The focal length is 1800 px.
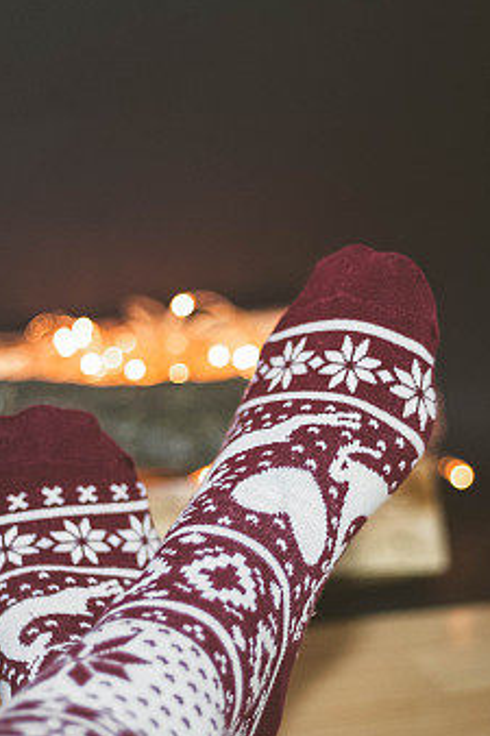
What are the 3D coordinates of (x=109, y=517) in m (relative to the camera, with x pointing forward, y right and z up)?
(1.10, -0.08, -0.09)

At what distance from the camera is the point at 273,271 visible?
1741 millimetres

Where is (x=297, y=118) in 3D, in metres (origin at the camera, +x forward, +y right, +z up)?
(1.72, 0.05, 0.24)

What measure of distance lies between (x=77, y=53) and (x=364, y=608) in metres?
0.59

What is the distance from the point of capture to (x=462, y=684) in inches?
50.9

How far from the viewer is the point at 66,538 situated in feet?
3.54

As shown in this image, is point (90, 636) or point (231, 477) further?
point (231, 477)

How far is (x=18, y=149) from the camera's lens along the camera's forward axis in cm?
168

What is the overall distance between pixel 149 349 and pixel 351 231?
0.26 m

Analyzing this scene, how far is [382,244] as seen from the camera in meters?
1.76

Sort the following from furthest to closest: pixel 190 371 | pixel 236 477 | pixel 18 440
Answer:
pixel 190 371
pixel 18 440
pixel 236 477

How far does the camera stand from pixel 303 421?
1.03 m

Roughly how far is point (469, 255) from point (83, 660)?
1.11 m

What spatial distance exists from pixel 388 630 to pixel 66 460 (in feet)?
1.25

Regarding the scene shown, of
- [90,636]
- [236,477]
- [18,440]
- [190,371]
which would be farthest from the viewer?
[190,371]

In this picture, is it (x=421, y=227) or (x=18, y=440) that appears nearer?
(x=18, y=440)

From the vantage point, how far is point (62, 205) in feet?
5.55

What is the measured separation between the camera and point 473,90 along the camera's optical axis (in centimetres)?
174

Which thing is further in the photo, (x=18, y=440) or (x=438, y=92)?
(x=438, y=92)

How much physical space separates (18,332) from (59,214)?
12cm

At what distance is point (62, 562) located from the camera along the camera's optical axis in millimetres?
1061

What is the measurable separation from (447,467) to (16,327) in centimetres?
44

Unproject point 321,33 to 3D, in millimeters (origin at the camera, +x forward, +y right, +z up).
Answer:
(1708, 72, 315)
